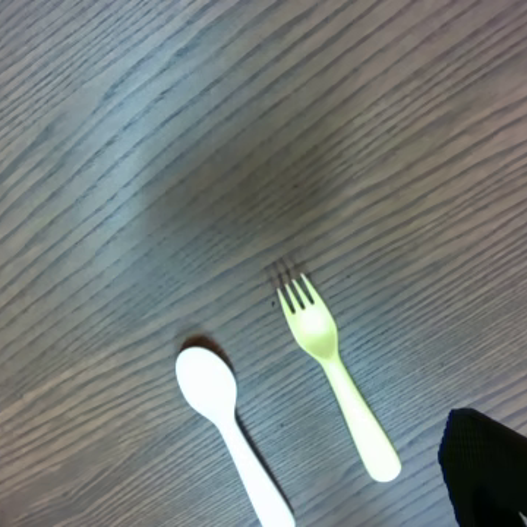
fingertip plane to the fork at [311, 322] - 169 millimetres
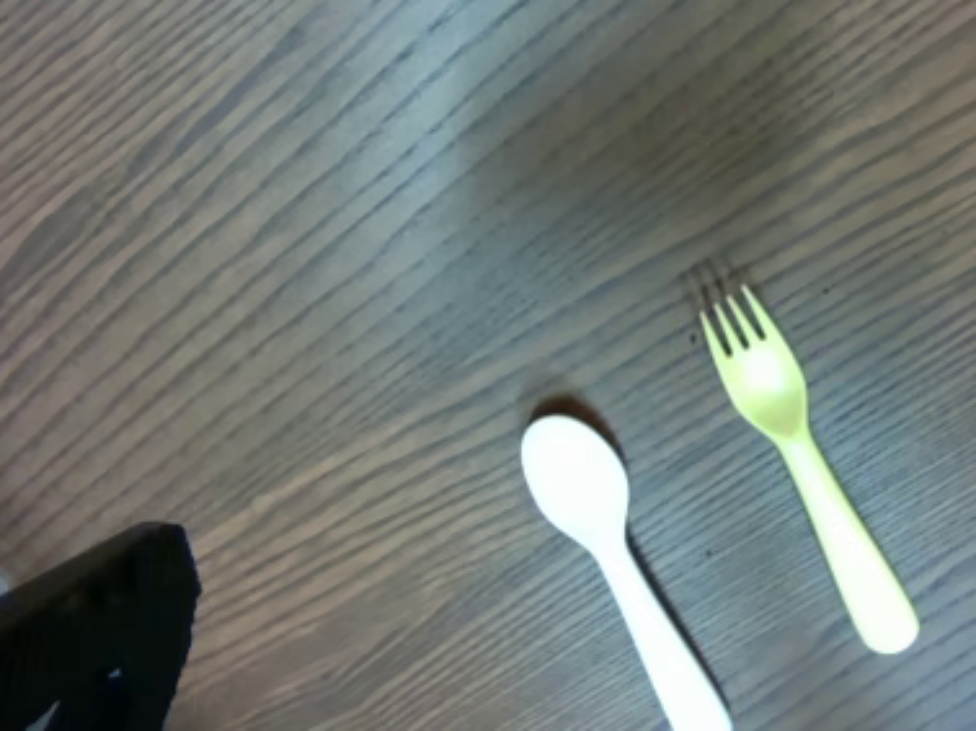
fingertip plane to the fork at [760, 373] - 169 millimetres
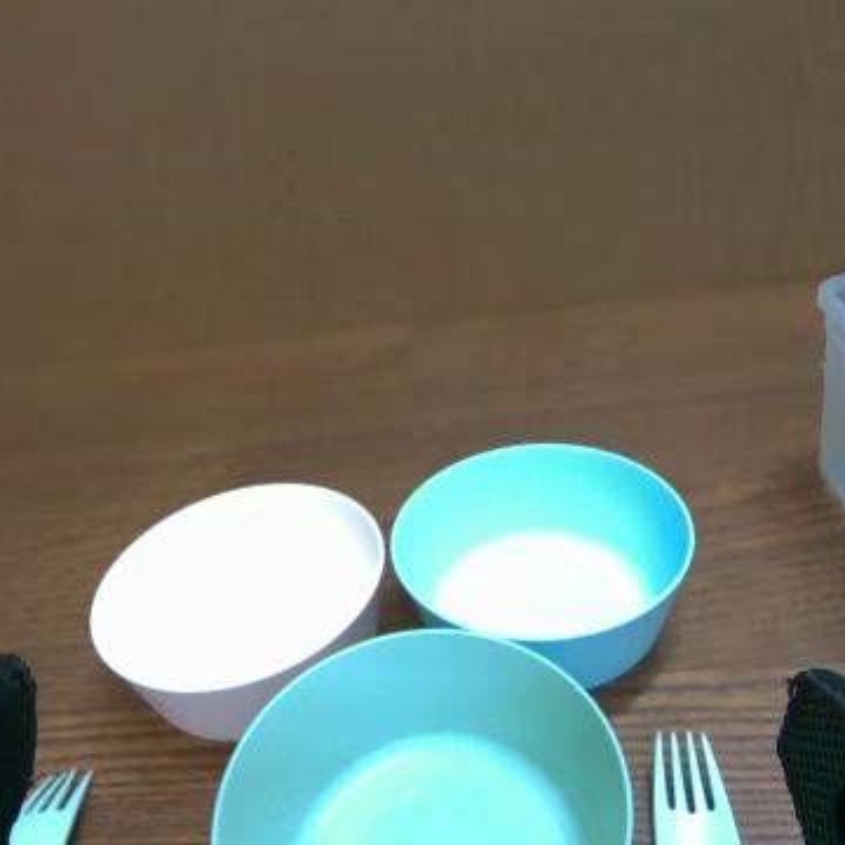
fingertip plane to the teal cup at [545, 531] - 239 millimetres
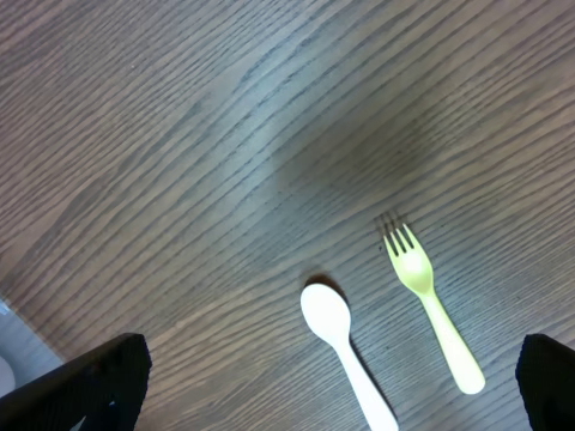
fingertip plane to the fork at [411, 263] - 169 millimetres
